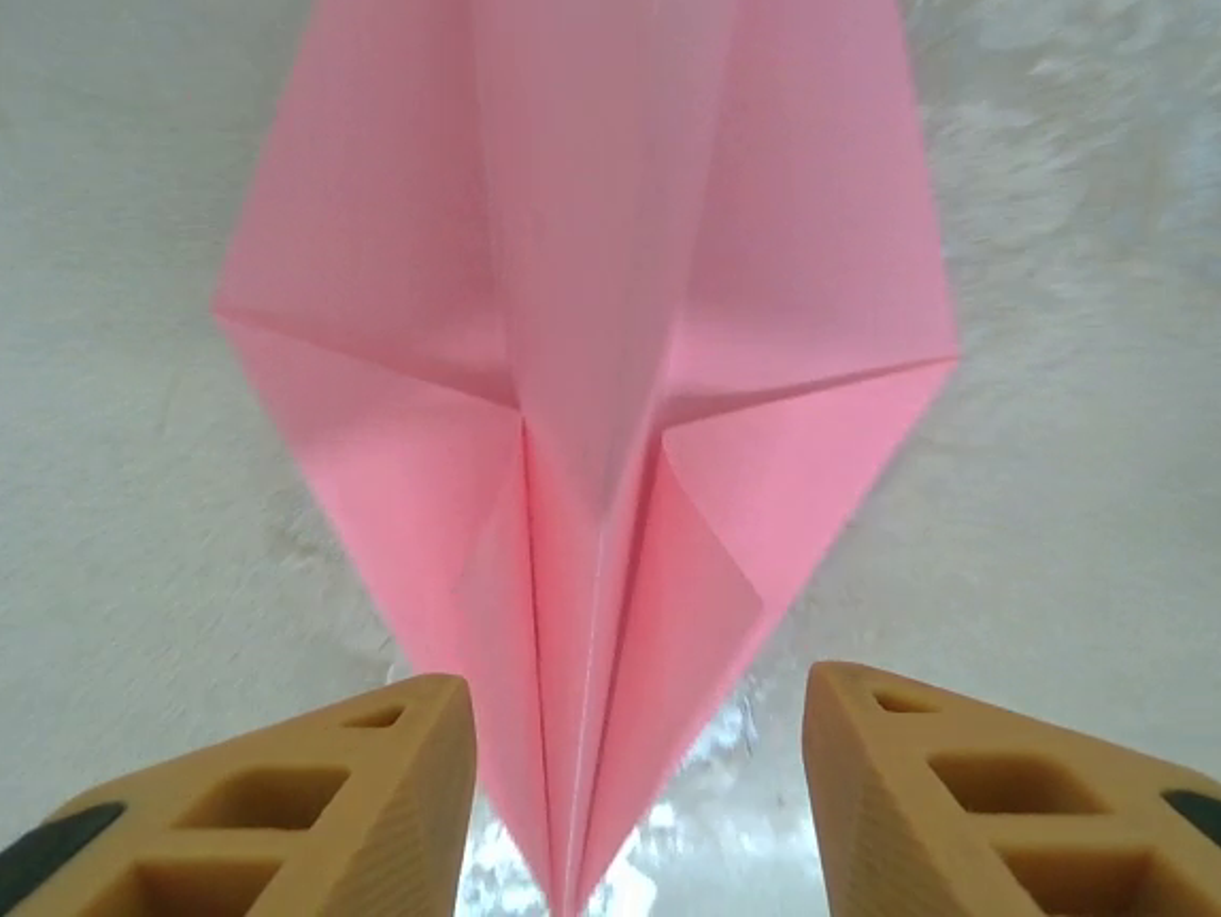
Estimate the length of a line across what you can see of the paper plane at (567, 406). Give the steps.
Physical span ≈ 11.9 cm
Edges: (269, 406), (924, 406)
Span in pixels = 924 − 269 = 655 px
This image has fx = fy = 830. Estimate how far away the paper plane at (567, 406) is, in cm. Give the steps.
Depth = focal length × physical span ÷ span in pixels = 830 × 11.9 ÷ 655 = 15.1 cm
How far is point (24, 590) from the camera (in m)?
0.155
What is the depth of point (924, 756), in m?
0.070
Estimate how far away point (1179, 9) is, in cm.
15.8
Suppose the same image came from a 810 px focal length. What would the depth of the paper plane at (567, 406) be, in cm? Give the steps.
Depth = focal length × physical span ÷ span in pixels = 810 × 11.9 ÷ 655 = 14.7 cm
